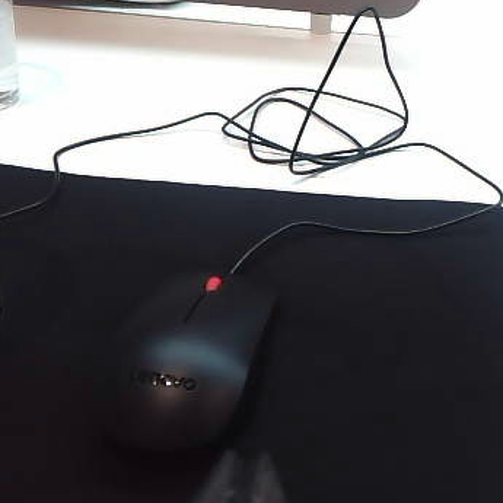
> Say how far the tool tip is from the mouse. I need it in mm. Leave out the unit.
170
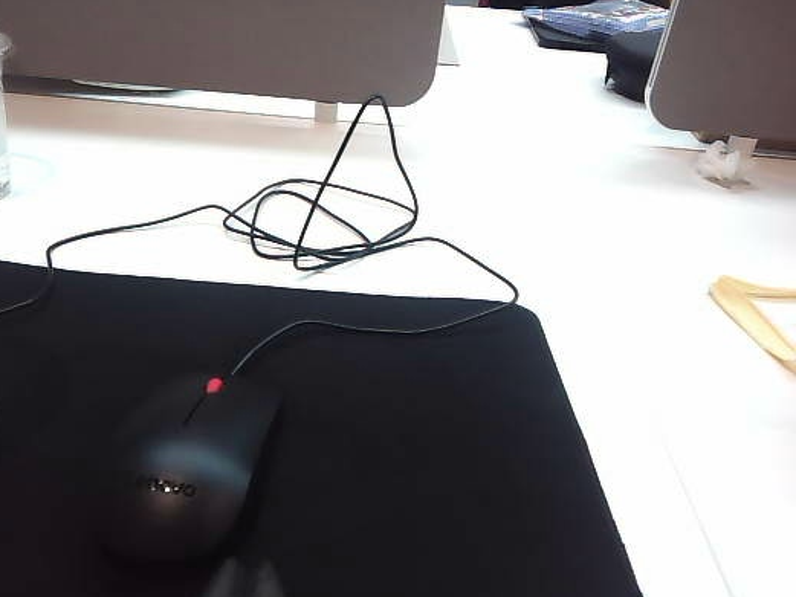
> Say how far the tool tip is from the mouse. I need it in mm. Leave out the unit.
160
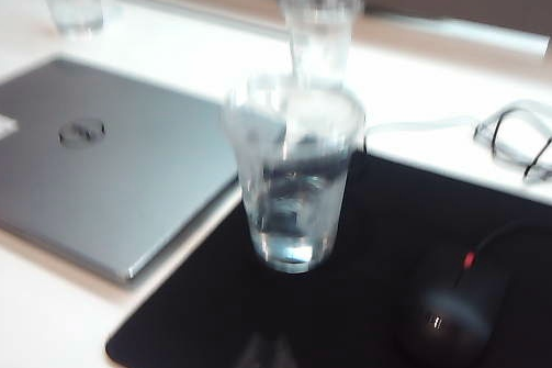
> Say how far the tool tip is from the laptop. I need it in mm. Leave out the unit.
392
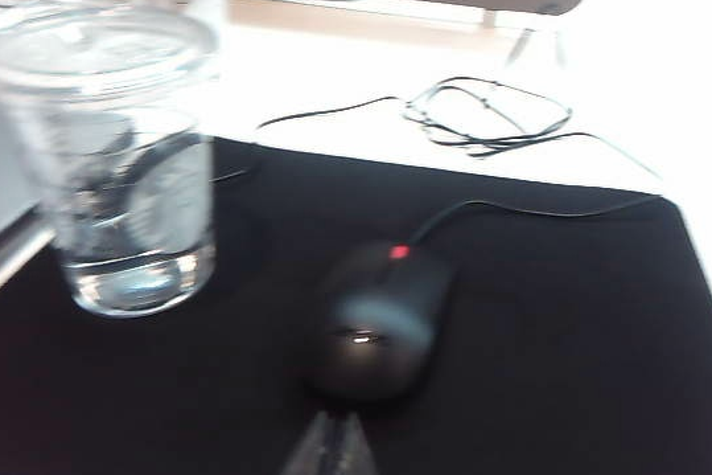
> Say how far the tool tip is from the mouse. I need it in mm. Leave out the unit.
157
